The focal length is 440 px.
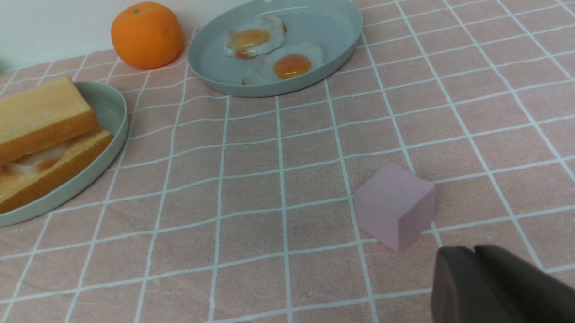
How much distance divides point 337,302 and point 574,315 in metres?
0.190

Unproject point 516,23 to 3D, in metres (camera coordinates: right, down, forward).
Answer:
(0.218, -0.131, 0.420)

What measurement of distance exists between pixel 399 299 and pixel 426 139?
136mm

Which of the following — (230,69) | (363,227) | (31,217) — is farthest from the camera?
(230,69)

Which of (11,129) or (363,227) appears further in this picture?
(11,129)

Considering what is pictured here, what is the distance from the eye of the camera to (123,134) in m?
0.400

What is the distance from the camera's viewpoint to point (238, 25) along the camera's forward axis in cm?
51.8

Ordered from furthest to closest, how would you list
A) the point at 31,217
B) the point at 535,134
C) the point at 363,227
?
the point at 31,217 > the point at 535,134 > the point at 363,227

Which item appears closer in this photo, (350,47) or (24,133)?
(24,133)

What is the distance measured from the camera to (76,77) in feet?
1.728

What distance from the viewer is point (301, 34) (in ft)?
1.586

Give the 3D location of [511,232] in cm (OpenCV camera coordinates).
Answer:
(13.4, 4.2, 26.2)

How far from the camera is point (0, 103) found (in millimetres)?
422

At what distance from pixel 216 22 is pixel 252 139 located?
204mm

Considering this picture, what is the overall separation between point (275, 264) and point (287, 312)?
0.034m

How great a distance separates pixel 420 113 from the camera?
1.170 feet

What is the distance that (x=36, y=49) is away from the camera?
1.881 ft

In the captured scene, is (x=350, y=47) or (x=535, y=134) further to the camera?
(x=350, y=47)

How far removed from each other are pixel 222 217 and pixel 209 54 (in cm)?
23.5

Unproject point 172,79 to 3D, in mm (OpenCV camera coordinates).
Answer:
(-123, -88, 476)

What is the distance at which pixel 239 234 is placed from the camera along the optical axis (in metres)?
0.303

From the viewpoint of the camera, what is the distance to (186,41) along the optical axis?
20.98 inches

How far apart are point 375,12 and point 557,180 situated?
0.286 meters
